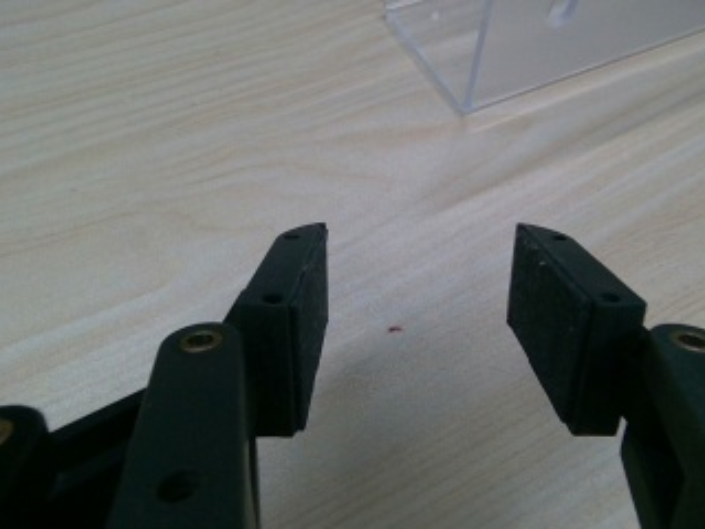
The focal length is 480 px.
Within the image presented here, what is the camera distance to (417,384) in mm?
122

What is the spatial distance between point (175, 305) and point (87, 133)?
77 millimetres

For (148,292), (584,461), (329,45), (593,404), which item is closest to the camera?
(593,404)

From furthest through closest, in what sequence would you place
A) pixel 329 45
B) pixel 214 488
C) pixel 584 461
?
pixel 329 45 > pixel 584 461 > pixel 214 488

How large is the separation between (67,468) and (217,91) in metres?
0.144

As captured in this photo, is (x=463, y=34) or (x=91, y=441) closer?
(x=91, y=441)

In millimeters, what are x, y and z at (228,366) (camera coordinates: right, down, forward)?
(-17, 14, 66)

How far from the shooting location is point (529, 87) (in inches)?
6.81

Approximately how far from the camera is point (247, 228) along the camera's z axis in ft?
0.485

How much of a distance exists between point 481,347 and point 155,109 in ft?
0.453

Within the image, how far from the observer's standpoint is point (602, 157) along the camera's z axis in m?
0.157

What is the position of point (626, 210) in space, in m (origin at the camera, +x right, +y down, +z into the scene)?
(0.088, -0.017, 0.146)

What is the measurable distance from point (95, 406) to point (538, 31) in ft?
0.650

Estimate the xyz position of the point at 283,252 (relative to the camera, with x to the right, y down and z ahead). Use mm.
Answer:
(-13, -2, 91)

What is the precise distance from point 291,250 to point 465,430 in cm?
6.4

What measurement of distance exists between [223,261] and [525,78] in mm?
127

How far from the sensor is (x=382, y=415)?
11.9cm

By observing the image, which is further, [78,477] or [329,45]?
[329,45]

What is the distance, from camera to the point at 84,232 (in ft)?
0.489

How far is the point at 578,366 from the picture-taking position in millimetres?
73

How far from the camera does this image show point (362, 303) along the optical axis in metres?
0.134

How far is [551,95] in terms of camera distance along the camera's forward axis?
172 millimetres
